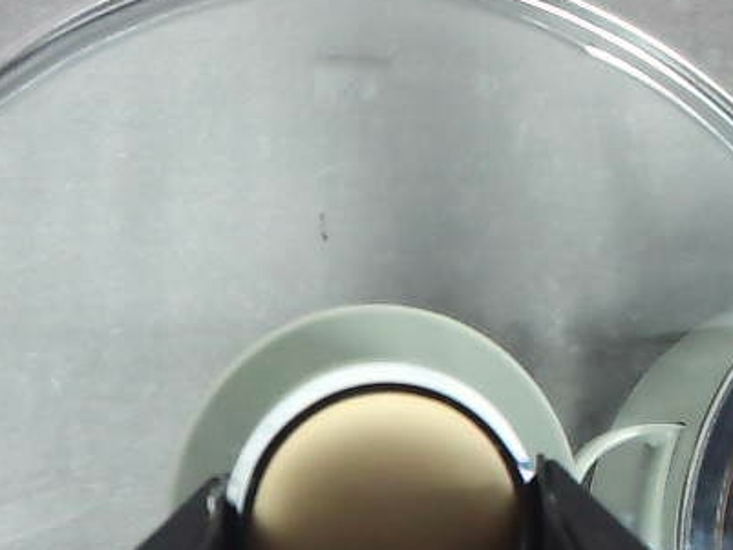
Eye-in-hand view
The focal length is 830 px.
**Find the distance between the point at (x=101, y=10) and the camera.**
Estimated at 0.172 metres.

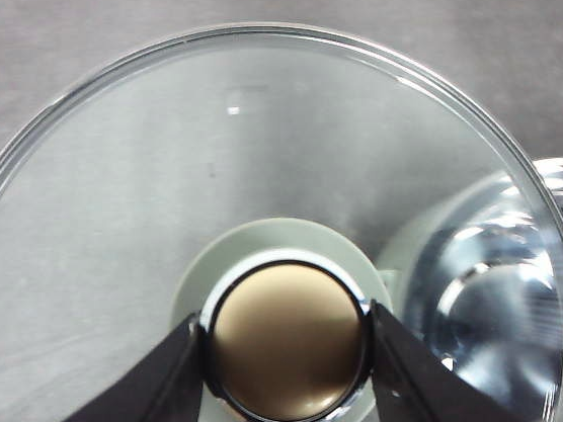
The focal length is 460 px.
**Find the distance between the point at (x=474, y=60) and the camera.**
Estimated at 0.458 metres.

